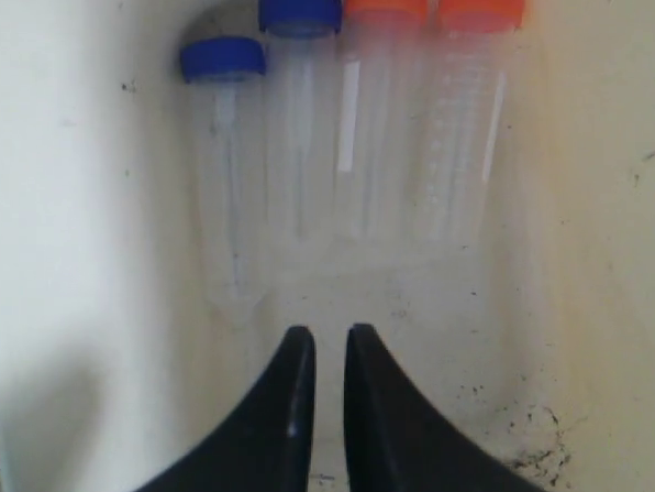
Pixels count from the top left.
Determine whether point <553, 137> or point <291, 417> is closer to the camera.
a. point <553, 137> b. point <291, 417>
b. point <291, 417>
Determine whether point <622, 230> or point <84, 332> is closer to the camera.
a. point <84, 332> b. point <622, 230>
a. point <84, 332>
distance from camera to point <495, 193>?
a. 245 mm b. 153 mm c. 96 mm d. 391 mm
a. 245 mm
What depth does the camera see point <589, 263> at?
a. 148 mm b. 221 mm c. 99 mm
b. 221 mm
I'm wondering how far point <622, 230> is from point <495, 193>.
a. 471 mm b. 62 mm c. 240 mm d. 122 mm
b. 62 mm
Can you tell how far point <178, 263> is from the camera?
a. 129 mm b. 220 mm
b. 220 mm
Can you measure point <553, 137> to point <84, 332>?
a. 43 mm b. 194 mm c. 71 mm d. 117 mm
b. 194 mm
